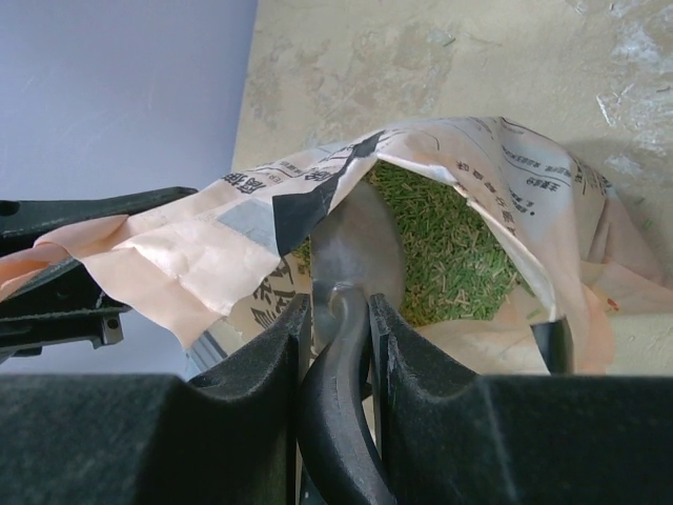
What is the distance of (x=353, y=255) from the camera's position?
145 mm

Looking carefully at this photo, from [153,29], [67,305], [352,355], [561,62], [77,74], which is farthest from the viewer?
[153,29]

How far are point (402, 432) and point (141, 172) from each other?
66.9 centimetres

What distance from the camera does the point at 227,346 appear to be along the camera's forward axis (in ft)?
2.214

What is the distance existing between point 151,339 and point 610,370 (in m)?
0.705

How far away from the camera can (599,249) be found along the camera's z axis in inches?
8.44

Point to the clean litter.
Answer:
(452, 247)

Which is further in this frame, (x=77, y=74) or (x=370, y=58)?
(x=77, y=74)

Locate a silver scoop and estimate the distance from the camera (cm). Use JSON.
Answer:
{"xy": [355, 247], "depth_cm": 14.6}

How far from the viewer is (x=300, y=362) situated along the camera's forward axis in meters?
0.107

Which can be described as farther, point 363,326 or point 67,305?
point 67,305

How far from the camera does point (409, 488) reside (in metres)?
0.072

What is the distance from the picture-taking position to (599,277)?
221 millimetres

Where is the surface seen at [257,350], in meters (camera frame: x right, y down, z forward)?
(-0.019, 0.021, 0.093)

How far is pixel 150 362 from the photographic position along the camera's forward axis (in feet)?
2.461

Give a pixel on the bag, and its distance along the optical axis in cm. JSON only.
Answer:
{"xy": [526, 168], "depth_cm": 19.1}

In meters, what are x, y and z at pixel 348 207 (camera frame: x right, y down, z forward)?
(0.002, -0.018, 0.151)

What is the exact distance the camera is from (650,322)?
243 millimetres

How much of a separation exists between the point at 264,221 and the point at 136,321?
677 millimetres
